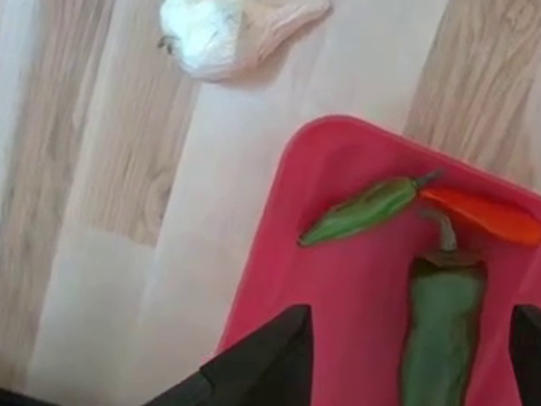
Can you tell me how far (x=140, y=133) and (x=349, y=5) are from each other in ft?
0.352

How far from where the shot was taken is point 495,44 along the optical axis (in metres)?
0.212

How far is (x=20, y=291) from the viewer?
0.272m

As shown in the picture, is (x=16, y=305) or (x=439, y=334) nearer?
(x=439, y=334)

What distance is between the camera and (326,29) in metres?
0.225

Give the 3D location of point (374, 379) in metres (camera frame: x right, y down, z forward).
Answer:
(0.051, 0.086, 0.245)

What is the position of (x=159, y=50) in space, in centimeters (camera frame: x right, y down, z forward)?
(-4.6, -6.5, 23.9)

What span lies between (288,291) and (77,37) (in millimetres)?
143

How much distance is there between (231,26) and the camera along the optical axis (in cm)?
19.7

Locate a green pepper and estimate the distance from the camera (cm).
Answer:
[439,366], 20.3 cm

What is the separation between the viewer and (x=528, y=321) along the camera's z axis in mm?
88

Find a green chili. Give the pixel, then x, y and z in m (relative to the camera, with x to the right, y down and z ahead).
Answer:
(358, 211), at (0.038, 0.003, 0.220)

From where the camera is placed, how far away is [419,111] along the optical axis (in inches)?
8.77

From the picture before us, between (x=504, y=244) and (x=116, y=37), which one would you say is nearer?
(x=504, y=244)

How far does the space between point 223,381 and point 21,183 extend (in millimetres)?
220

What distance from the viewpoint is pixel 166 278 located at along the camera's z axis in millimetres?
258

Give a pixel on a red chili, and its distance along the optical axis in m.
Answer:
[484,215], 0.212 m

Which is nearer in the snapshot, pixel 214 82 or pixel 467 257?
pixel 467 257

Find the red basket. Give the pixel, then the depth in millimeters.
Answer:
(345, 172), 229 millimeters

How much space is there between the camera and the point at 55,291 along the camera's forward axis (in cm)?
26.9

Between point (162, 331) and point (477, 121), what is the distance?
0.587ft
